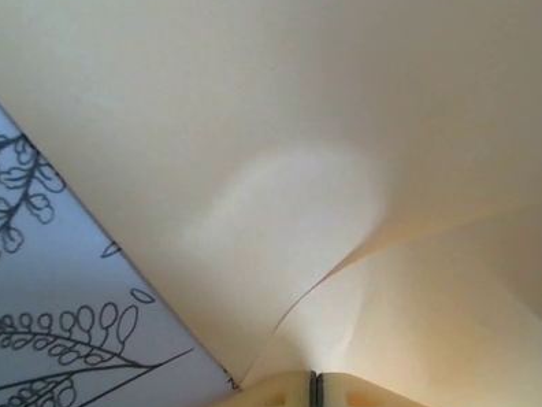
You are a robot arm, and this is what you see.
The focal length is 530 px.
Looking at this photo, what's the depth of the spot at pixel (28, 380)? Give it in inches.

2.6 inches

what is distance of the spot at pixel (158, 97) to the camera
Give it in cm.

7.2 centimeters

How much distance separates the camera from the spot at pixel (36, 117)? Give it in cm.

6.3 centimeters

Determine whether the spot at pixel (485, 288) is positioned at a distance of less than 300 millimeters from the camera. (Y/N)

Y

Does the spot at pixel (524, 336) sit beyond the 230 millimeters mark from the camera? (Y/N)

N

